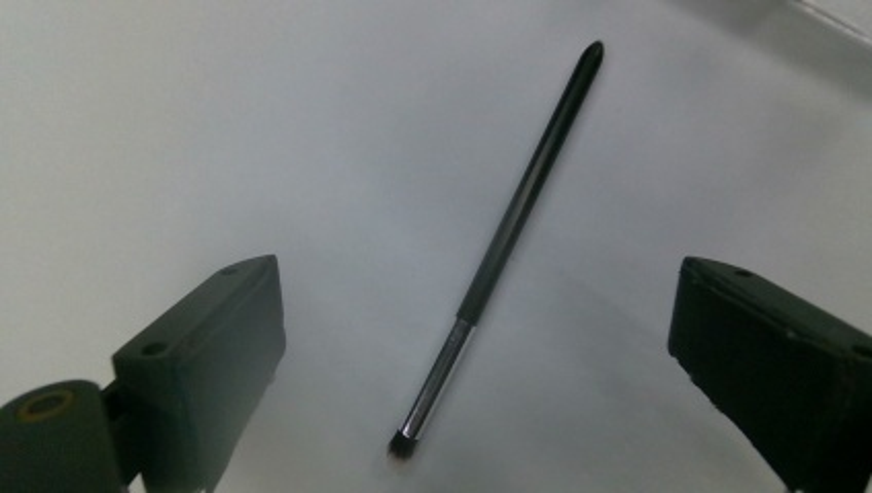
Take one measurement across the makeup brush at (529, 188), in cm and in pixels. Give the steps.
Real size ≈ 15.4 cm
Edge pixels: (397, 456), (601, 43)
Apparent size = √((601 − 397)² + (456 − 43)²) = 461 px
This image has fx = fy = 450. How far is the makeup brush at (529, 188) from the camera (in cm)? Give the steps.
Distance = focal length × real size ÷ apparent size = 450 × 15.4 ÷ 461 = 15.0 cm
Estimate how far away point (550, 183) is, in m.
0.150
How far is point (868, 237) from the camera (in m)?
0.133
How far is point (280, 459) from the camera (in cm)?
15.4
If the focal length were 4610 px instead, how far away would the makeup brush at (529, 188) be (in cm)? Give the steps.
Distance = focal length × real size ÷ apparent size = 4610 × 15.4 ÷ 461 = 154.0 cm
